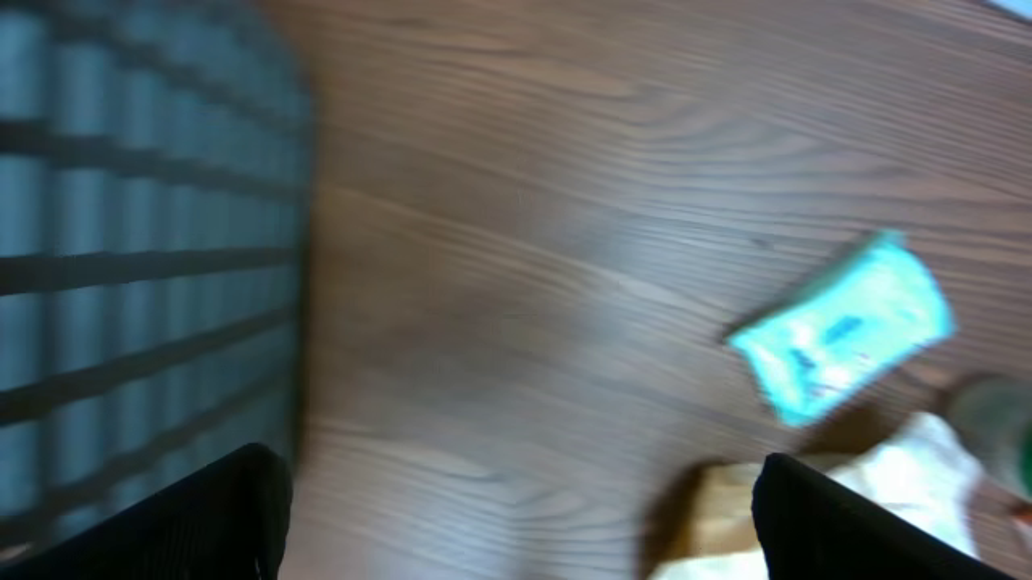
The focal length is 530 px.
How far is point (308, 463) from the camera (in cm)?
38.5
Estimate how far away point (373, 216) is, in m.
0.367
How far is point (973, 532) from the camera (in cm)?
35.7
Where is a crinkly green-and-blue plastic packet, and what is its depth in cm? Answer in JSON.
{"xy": [868, 313], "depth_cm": 32.6}
